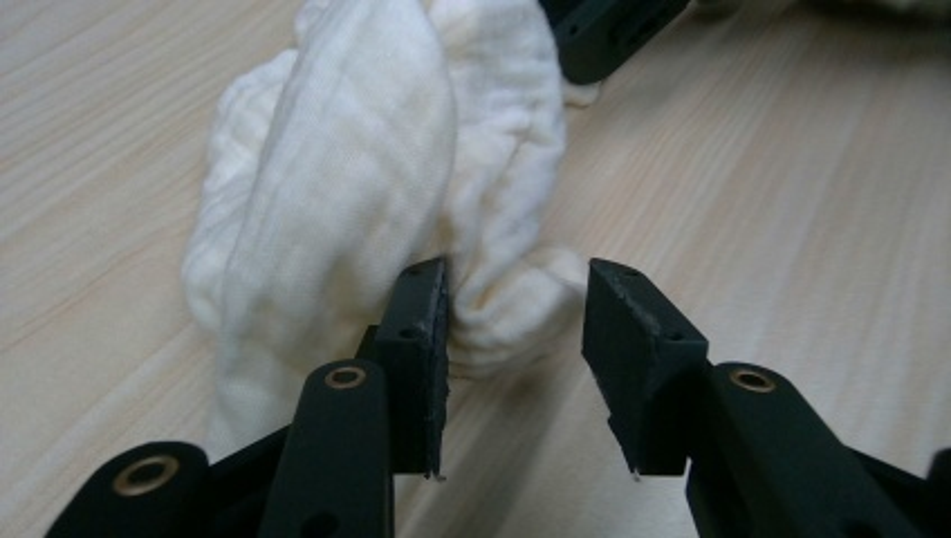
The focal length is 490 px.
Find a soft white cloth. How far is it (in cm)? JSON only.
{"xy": [386, 142], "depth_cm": 9.5}
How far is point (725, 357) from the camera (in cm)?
12.8
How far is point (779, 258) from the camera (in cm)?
14.3
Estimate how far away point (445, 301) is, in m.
0.09
